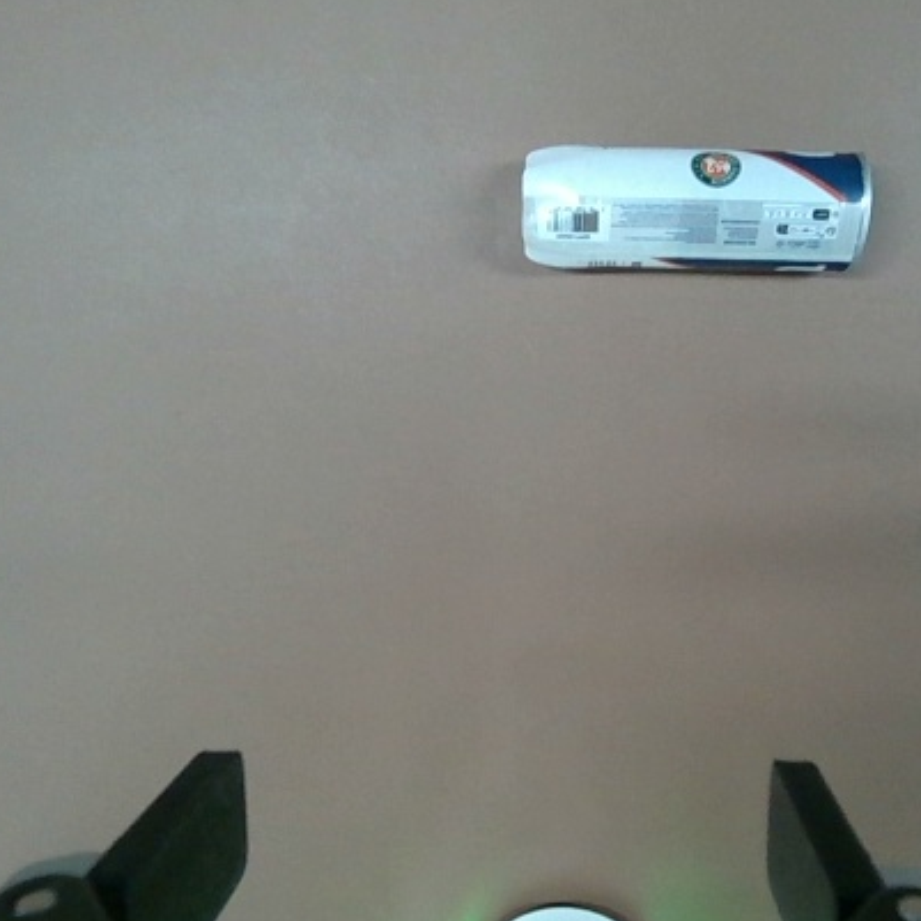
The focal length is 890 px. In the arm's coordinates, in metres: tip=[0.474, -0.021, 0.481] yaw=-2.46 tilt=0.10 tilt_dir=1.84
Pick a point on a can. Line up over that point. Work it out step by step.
Can: at (720, 210)
Going straight down, the gripper lands at: (576, 441)
Offset right in the picture ≈ 0.092 m
Offset up in the picture ≈ 0.150 m
Picture right, in the arm's axes = (cos(yaw), sin(yaw)) = (cos(-2.46), sin(-2.46)) = (-0.777, -0.630)
Picture up, in the arm's axes = (-sin(yaw), cos(yaw)) = (0.630, -0.777)
Move = offset right · picture right + offset up · picture up = 0.092 · (-0.777, -0.630) + 0.150 · (0.630, -0.777) = (0.023, -0.175) m
Goal = tip + move = (0.474, -0.021) + (0.023, -0.175) = (0.497, -0.196) m
Length of the move = √(0.023² + (-0.175)²) = 0.177 m
Lined up already (within 0.02 m)? 0.177 ≥ 0.02, so no
